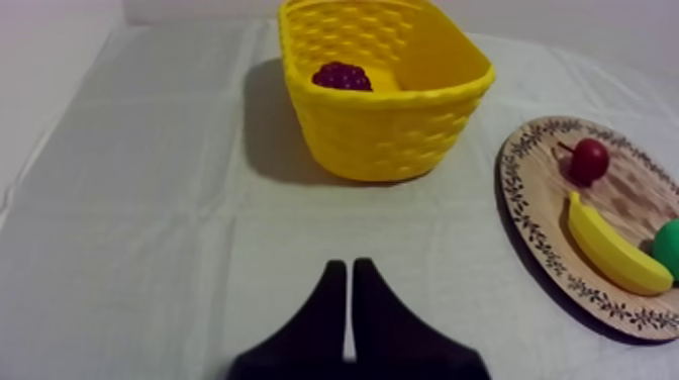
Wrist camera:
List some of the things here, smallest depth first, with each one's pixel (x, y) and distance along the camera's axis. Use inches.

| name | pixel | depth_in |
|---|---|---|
| yellow banana | [623, 264] | 11.6 |
| green round fruit | [666, 242] | 11.8 |
| red cherry | [590, 159] | 14.9 |
| brown patterned plate | [637, 197] | 15.6 |
| purple berry | [334, 75] | 16.1 |
| yellow basket | [427, 78] | 17.8 |

